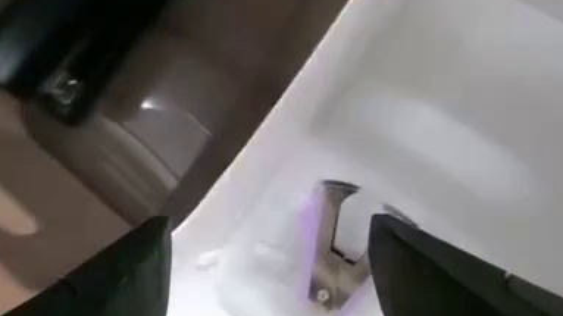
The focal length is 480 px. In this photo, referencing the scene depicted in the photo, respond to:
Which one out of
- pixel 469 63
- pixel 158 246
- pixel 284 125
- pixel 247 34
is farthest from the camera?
pixel 247 34

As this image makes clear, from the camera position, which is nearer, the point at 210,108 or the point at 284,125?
the point at 284,125

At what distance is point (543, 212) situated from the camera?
19.0 cm

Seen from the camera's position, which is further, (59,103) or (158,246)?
(59,103)

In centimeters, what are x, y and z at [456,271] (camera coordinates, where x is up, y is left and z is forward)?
(-1.8, -2.8, 8.0)

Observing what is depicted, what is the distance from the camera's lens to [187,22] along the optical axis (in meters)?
0.231

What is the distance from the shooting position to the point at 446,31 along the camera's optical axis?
0.660 feet

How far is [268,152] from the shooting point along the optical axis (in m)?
0.180

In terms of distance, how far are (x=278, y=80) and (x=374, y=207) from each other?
7.1 centimetres

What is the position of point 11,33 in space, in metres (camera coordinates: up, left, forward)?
(0.053, 0.114, 0.189)

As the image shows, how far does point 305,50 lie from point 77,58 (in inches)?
4.28

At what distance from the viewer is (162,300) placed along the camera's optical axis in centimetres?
9.2

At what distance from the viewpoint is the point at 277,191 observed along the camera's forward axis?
210 mm

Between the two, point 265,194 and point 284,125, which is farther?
point 265,194

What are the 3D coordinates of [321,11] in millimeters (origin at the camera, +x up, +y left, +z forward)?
(67, -17, 217)

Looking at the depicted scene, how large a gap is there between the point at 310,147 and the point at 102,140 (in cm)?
10.8

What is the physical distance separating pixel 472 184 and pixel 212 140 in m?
0.113

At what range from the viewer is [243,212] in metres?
0.203

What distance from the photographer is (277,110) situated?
6.38 inches

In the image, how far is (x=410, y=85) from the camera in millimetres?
203

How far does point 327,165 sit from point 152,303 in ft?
0.433

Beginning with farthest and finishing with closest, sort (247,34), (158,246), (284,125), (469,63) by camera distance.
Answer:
(247,34) → (469,63) → (284,125) → (158,246)

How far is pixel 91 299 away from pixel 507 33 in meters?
0.189
